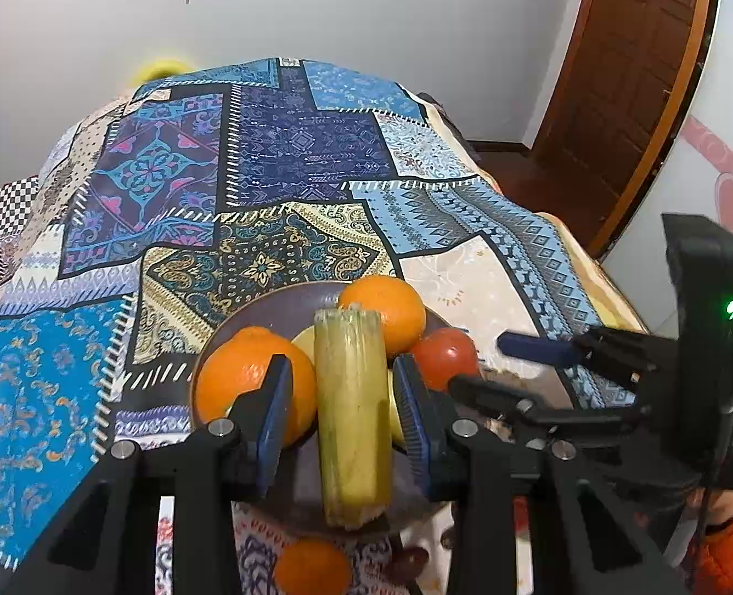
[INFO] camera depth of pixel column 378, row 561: 5.7 inches.
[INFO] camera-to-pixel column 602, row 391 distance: 9.1 inches.
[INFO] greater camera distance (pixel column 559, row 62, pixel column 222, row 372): Pixel column 559, row 62.
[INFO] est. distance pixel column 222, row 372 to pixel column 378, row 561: 5.3 inches.
